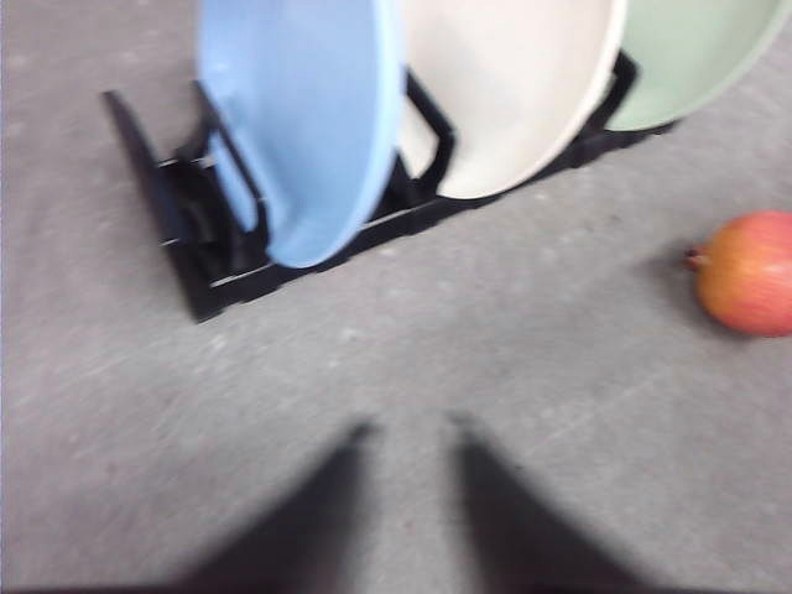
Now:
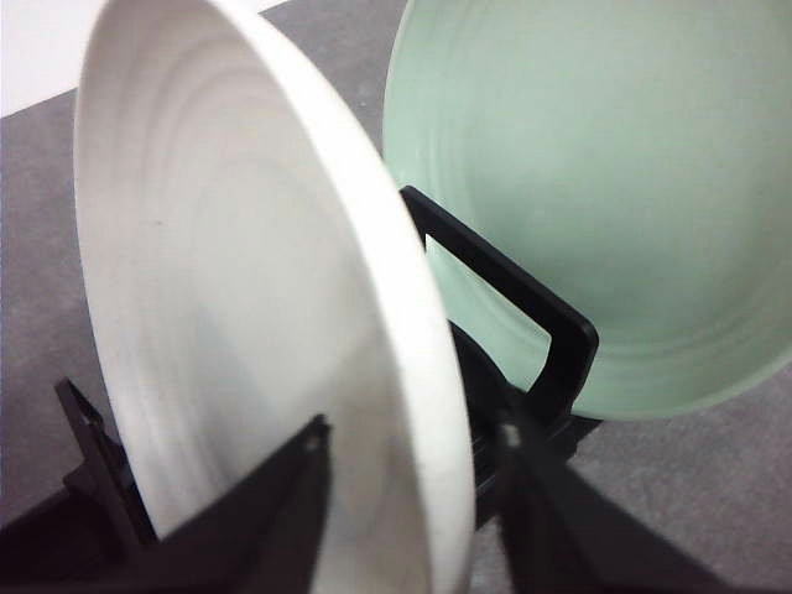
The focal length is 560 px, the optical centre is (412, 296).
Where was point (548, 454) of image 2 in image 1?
on the gripper
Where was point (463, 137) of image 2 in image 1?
out of view
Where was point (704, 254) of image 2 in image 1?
[692, 46]
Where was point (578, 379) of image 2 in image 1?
[615, 101]
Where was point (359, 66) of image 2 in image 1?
out of view
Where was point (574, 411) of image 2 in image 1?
[605, 127]
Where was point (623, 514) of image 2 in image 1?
on the gripper
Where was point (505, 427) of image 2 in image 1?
on the gripper
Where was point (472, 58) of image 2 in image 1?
out of view
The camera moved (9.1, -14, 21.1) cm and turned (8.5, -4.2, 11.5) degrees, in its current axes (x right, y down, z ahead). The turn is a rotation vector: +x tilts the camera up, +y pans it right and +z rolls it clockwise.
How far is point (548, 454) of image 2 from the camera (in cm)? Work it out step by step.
Match in image 1: it moves with the camera, so can't triangulate
Depth ≈ 10.6 cm
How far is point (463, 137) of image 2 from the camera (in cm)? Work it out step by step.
Match in image 1: out of view, so can't triangulate
Depth ≈ 26.5 cm
